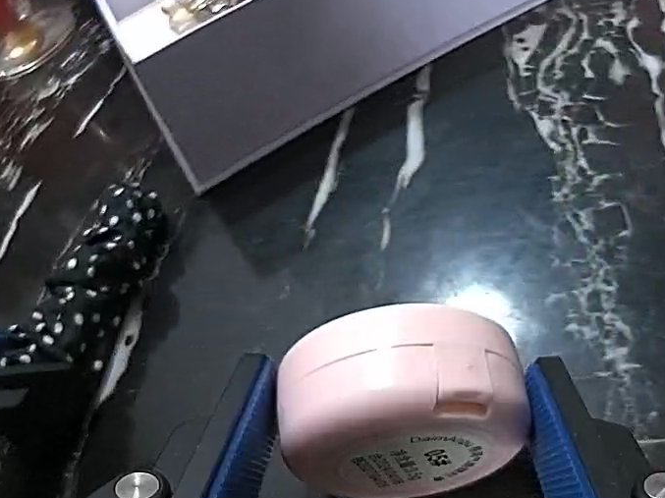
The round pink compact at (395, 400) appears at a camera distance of 9 centimetres.
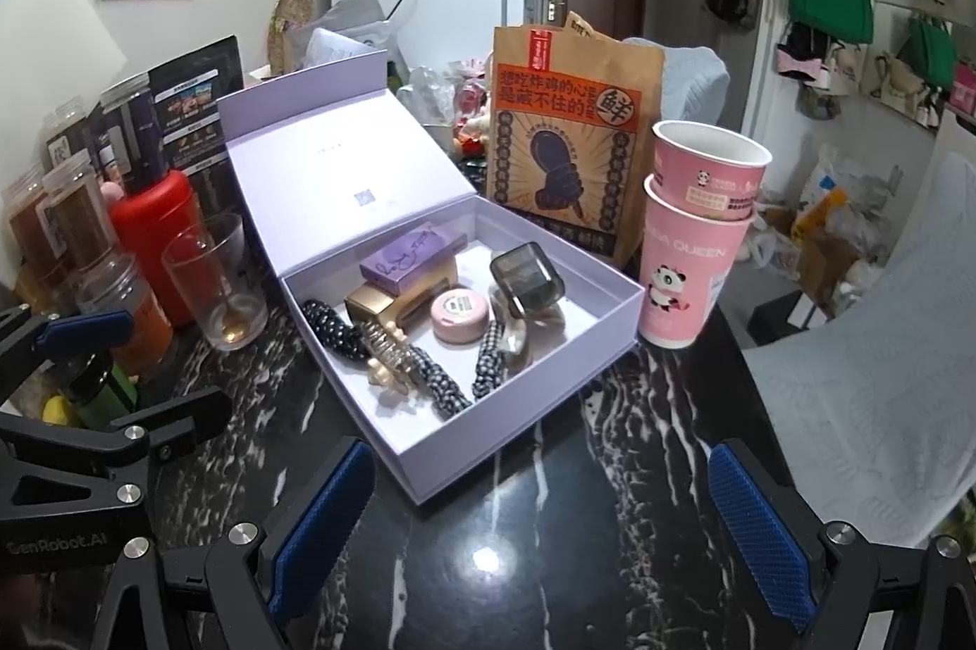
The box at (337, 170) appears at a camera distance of 40 centimetres.
